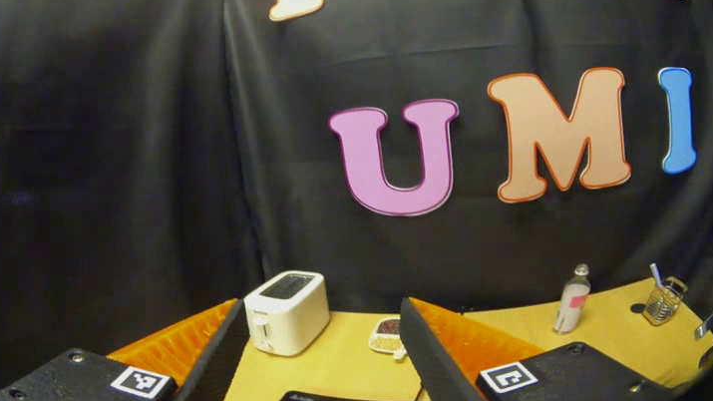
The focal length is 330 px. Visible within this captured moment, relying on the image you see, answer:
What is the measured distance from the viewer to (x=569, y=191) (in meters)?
0.644

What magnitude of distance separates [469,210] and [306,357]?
529 millimetres

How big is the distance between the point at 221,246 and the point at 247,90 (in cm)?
51.2

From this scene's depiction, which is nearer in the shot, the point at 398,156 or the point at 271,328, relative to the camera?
the point at 271,328

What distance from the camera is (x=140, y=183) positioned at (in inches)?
21.40

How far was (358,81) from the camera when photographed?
744 mm

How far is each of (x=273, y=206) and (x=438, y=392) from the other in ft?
2.762

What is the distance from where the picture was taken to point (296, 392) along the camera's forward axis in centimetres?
47.1

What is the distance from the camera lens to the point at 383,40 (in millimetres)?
696

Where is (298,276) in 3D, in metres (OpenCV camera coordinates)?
(-0.132, 0.208, 0.732)

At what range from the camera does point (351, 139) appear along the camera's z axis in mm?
787

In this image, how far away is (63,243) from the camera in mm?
375

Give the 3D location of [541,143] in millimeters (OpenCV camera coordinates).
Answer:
(425, -131, 629)

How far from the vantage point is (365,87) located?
74.3 cm

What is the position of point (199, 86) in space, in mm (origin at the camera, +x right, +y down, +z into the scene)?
(-409, -333, 713)

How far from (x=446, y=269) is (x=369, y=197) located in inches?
11.64

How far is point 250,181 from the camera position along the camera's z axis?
0.884 metres

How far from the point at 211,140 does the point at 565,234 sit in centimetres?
95.1

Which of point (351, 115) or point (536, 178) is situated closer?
point (536, 178)

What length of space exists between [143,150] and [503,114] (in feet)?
2.609

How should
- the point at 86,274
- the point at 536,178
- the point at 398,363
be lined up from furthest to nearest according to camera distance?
the point at 536,178
the point at 398,363
the point at 86,274

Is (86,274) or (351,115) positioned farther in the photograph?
(351,115)

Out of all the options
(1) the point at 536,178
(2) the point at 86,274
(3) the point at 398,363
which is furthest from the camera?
(1) the point at 536,178
